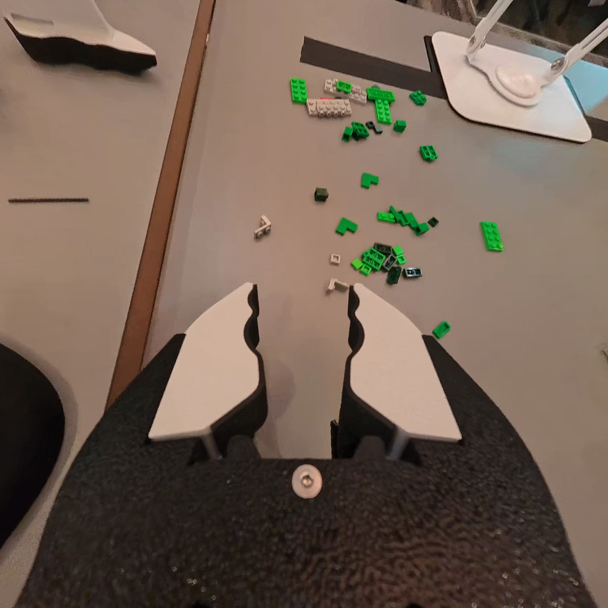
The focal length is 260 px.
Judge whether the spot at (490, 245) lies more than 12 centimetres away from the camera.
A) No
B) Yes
B) Yes
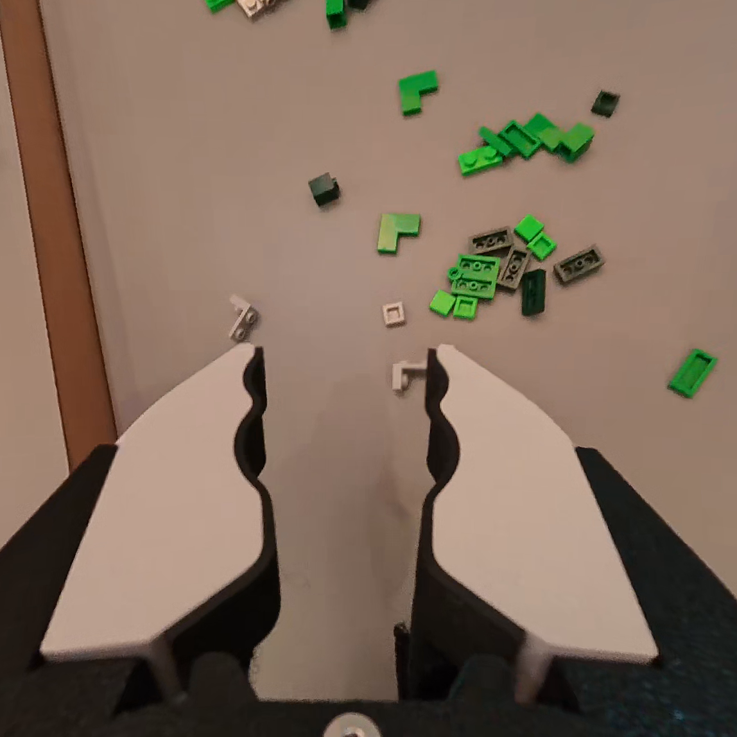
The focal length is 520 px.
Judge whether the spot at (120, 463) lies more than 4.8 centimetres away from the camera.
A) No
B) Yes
B) Yes
